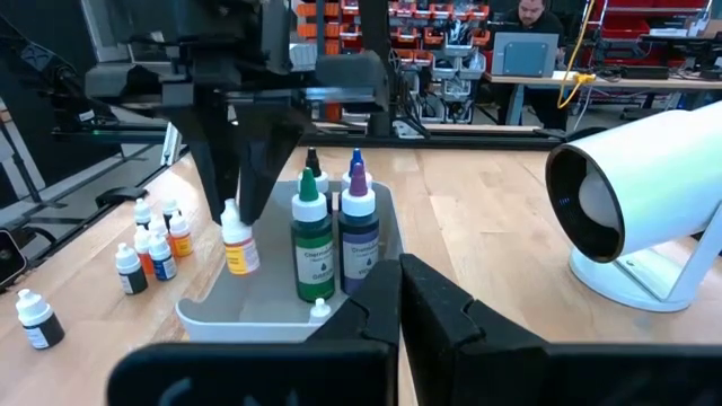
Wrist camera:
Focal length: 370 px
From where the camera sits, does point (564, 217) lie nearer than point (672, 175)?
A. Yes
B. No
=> B. No
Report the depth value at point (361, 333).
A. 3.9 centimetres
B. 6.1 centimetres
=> B. 6.1 centimetres
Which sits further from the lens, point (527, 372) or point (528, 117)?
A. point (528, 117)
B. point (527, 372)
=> A. point (528, 117)
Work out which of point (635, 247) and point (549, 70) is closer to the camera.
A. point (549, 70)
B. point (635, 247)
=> B. point (635, 247)
